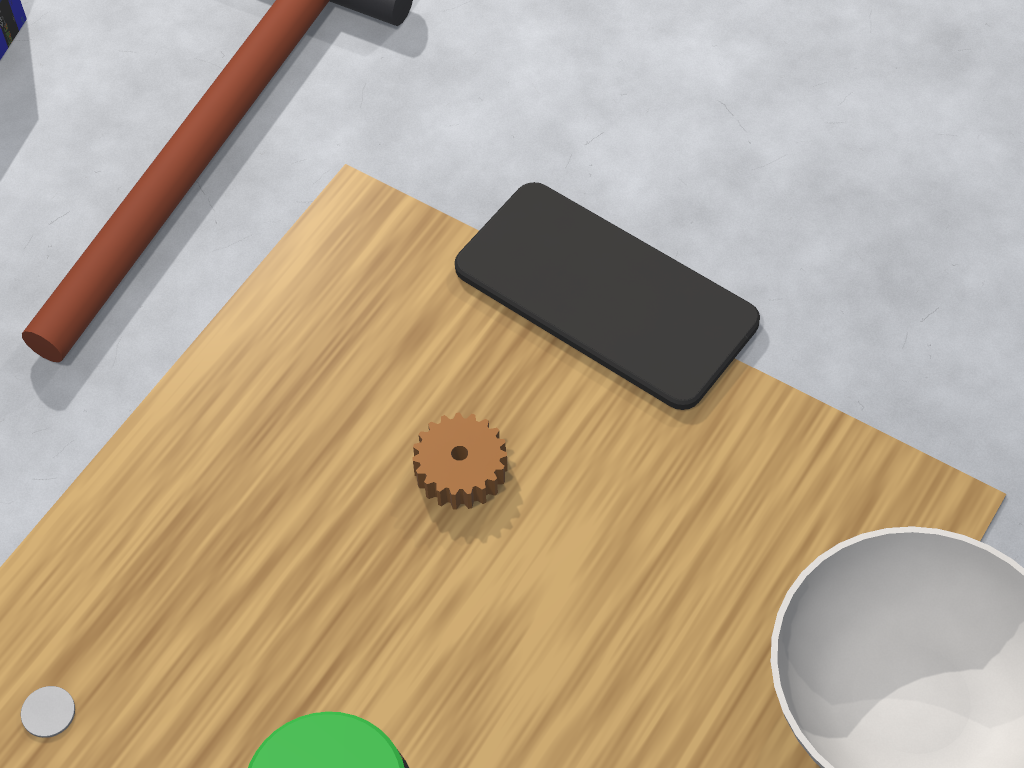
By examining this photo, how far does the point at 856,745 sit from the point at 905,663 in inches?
1.92

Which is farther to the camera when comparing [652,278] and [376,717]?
[652,278]

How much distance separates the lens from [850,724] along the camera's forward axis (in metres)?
0.862

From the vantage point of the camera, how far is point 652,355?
3.172 ft

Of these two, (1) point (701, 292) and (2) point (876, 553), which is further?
(1) point (701, 292)

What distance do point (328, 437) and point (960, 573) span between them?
0.321m

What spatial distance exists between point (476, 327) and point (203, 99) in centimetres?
21.0

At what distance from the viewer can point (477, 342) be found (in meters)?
0.983

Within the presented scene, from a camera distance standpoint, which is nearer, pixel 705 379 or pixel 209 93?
pixel 705 379

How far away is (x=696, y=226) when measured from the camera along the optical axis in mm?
1023

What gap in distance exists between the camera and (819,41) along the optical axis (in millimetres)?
1092

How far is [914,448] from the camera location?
944 millimetres

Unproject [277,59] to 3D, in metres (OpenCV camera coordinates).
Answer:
(-0.135, -0.187, 1.071)

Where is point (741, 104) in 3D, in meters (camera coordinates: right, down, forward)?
(0.132, -0.160, 1.068)

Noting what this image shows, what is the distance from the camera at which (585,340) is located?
3.191ft

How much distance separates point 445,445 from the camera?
3.058ft

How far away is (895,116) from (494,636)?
1.289 feet
